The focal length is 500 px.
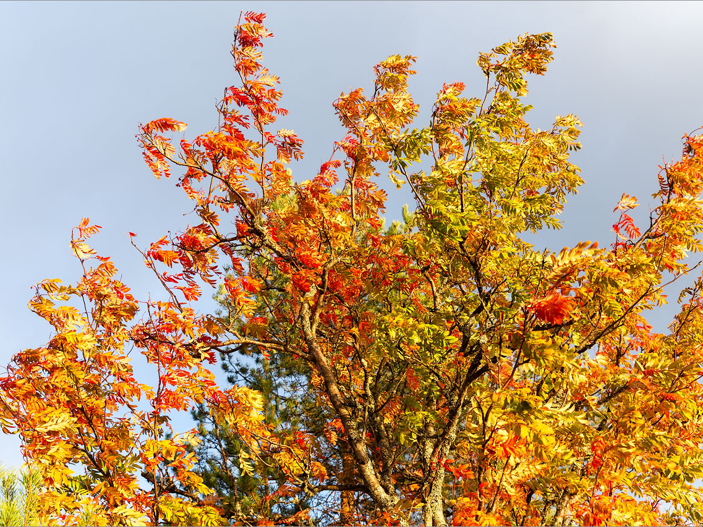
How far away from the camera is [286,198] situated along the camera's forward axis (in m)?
12.0

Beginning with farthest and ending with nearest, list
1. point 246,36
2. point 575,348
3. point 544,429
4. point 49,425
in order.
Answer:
point 246,36 → point 575,348 → point 49,425 → point 544,429

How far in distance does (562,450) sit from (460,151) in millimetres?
4248

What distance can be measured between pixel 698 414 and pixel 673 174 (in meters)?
2.92

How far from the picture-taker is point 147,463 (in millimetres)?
4924

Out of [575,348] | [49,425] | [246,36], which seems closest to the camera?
[49,425]

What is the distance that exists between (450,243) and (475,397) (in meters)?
1.81

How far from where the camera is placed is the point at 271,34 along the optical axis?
6455mm

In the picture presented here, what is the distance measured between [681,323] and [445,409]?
3500 mm

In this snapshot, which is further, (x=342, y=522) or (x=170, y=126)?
(x=342, y=522)

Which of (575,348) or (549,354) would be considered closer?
(549,354)

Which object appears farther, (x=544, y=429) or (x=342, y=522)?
(x=342, y=522)

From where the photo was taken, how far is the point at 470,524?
4867 millimetres

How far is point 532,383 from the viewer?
604 centimetres

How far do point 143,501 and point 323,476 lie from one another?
307 cm

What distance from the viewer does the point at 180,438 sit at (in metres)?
4.96

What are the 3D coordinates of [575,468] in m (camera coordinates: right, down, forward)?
(2.64, 2.42, 5.81)

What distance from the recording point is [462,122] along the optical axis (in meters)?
5.97

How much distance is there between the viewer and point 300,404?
10.3m

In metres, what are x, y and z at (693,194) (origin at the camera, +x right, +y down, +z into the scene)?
(3.99, -0.81, 5.71)

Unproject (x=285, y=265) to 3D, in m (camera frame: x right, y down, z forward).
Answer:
(-0.93, 0.03, 7.17)

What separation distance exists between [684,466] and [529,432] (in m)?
2.78

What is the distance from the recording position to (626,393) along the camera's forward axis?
5323 mm
